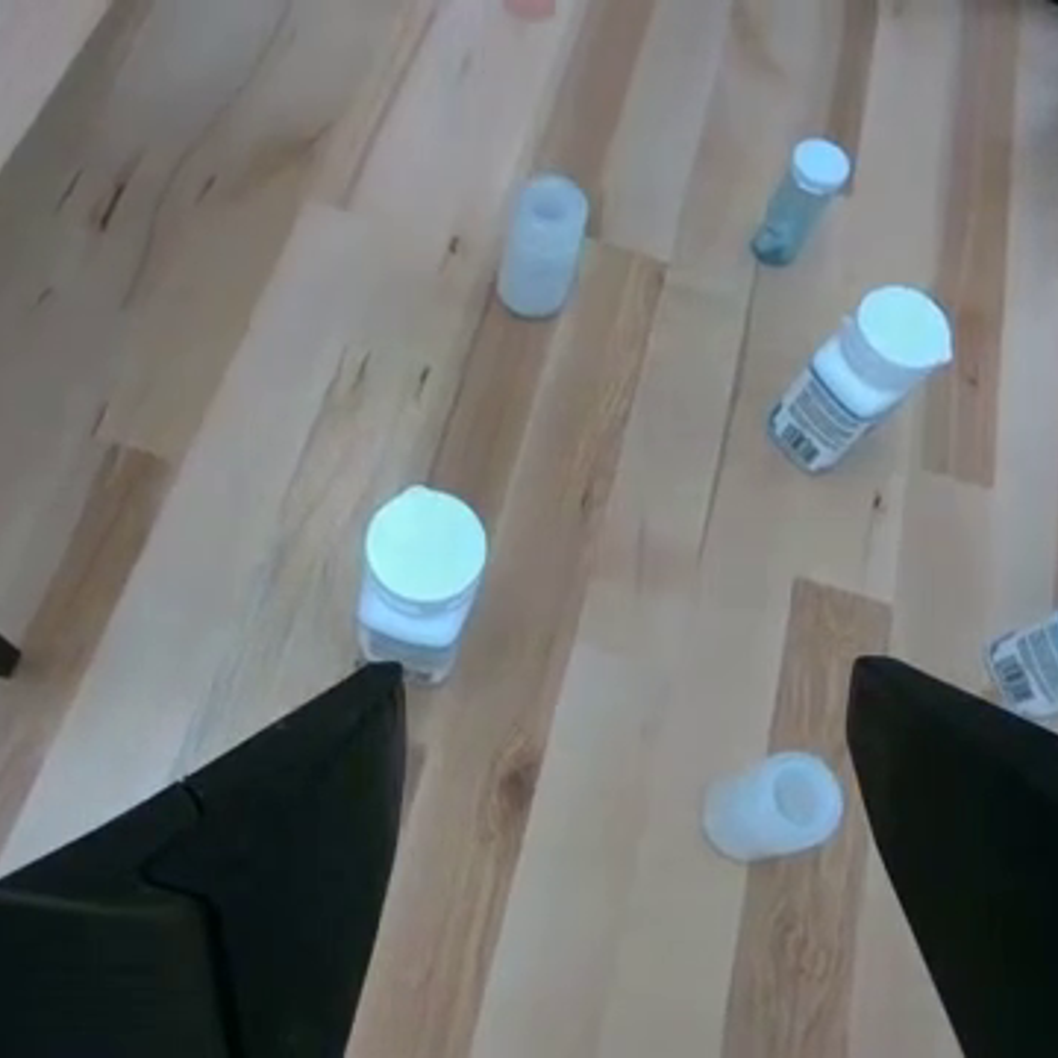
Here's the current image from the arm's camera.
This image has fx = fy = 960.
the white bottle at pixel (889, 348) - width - 3.7 centimeters
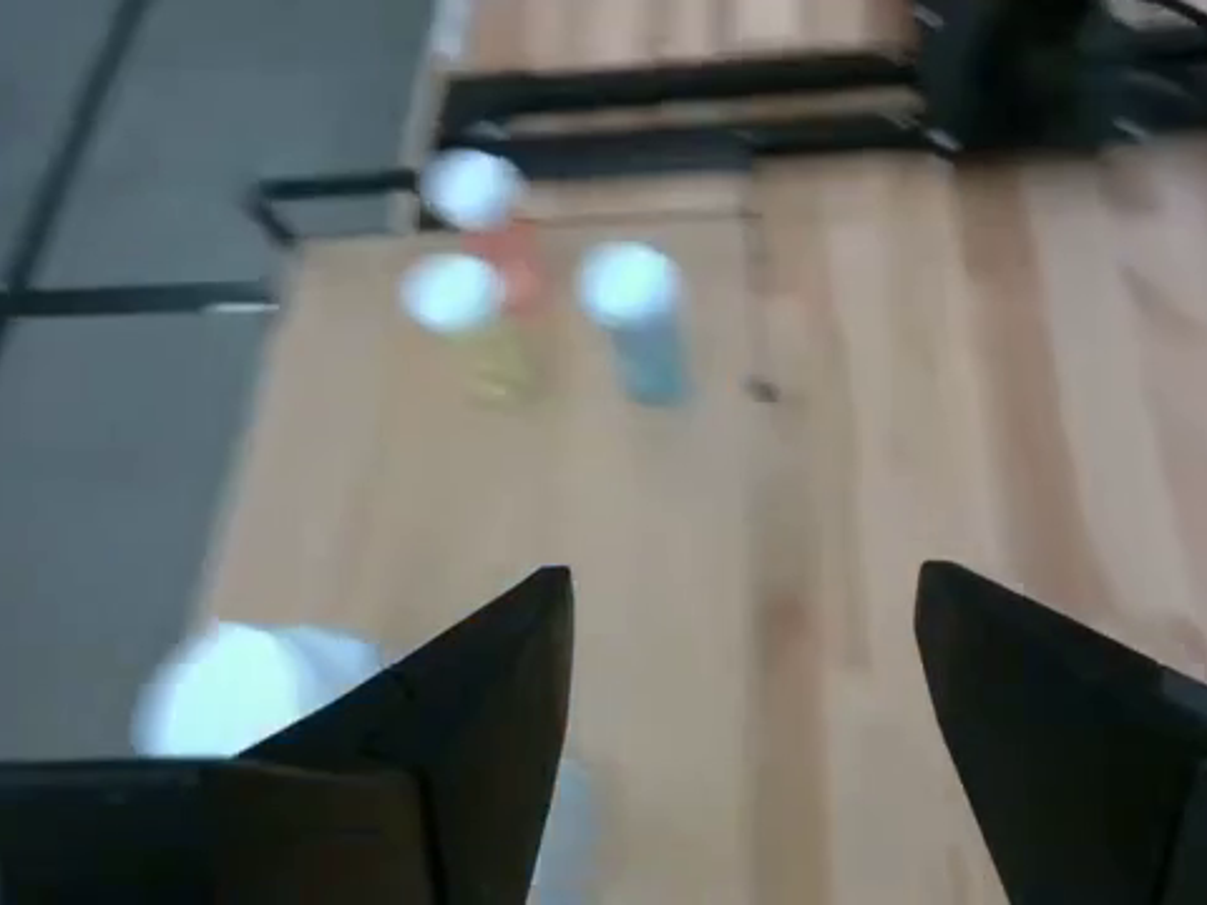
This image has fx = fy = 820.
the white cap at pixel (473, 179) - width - 3.2 centimeters
